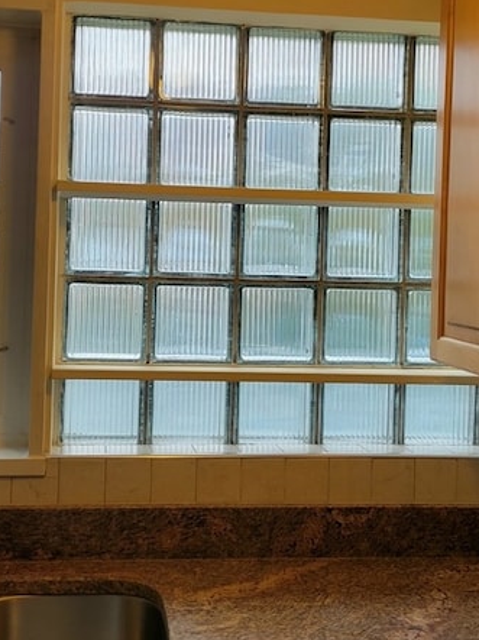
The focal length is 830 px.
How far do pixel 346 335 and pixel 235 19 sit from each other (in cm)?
81

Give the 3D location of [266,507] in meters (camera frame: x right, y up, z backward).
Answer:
(0.06, -0.42, -1.91)

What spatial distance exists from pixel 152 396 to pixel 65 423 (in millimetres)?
217

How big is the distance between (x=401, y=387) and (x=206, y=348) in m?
0.50

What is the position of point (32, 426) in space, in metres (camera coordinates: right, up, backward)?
(-0.46, -0.24, -1.85)

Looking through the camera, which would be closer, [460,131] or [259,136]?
[460,131]

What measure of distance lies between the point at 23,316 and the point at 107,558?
1.91 ft

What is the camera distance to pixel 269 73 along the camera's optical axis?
2006 mm

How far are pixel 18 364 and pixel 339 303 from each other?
0.79 meters

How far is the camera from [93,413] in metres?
2.01

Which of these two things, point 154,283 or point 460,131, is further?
point 154,283

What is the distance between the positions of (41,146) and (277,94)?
596 millimetres

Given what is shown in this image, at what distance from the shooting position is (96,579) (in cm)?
174

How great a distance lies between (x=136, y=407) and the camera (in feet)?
6.63

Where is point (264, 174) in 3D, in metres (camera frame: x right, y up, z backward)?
(0.06, 0.36, -2.02)

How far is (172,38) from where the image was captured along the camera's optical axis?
6.46 feet

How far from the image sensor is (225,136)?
6.58ft

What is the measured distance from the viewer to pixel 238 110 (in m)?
1.99

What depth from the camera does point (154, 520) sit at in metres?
1.87

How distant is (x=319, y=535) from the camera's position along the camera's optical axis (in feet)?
6.32
